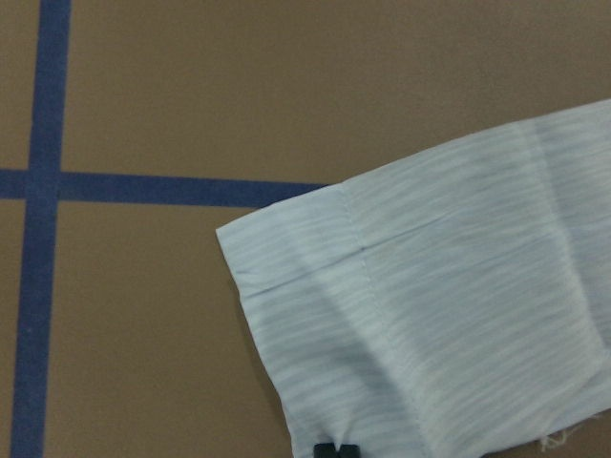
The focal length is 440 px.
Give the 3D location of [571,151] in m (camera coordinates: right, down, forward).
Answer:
(0.111, -0.034, 0.185)

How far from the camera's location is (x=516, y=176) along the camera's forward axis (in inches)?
7.03

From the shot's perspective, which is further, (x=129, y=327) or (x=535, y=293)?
(x=535, y=293)

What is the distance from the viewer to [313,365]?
156mm

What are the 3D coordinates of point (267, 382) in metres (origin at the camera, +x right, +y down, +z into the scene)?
(-0.013, 0.053, 0.155)

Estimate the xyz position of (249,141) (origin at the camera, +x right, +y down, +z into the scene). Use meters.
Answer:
(-0.020, -0.033, 0.160)

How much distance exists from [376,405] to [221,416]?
5.4 centimetres

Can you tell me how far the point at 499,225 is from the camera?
0.575ft

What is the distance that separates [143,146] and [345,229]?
77mm

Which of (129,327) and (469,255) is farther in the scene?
(469,255)

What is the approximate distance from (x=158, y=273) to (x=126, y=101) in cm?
6.0

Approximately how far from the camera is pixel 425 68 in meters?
0.176

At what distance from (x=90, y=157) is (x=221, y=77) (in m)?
0.053

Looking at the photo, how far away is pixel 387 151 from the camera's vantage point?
170 mm

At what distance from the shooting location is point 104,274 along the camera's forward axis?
5.82 inches

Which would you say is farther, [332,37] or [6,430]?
[332,37]

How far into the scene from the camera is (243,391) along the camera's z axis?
154 millimetres

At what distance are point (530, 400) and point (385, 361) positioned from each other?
6.3 centimetres

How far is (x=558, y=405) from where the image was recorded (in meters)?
0.174

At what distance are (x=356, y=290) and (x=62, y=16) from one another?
0.458ft

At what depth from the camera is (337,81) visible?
0.553ft
